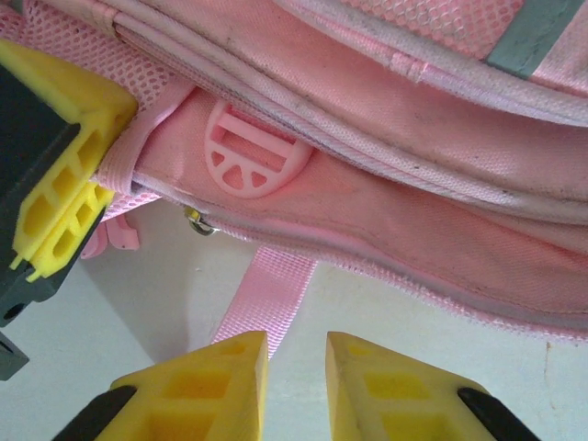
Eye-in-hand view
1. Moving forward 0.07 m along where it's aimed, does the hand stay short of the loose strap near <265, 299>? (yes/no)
no
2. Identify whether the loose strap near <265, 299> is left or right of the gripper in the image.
Left.
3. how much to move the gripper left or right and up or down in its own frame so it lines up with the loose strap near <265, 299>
0.012 m to the left and 0.021 m down.
